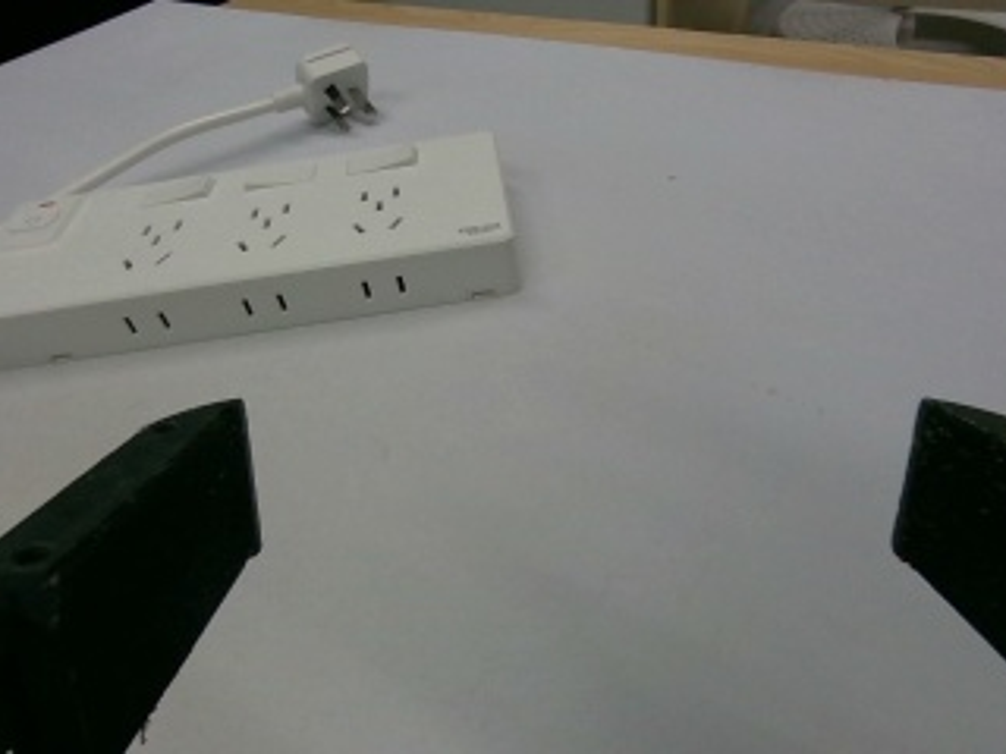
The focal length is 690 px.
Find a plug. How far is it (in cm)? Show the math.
Position in the image: (334, 70)
Edges: (306, 98), (367, 80)
Size in the image = sqrt((367 - 306)^2 + (98 - 80)^2) = 64 px
True size ≈ 3.5 cm
Depth = focal length * true size / size in the image = 690 * 3.5 / 64 = 37.7 cm
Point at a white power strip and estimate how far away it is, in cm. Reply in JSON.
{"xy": [268, 246], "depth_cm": 25.0}
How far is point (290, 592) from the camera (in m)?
0.176
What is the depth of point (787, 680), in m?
0.148
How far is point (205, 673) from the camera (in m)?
0.162
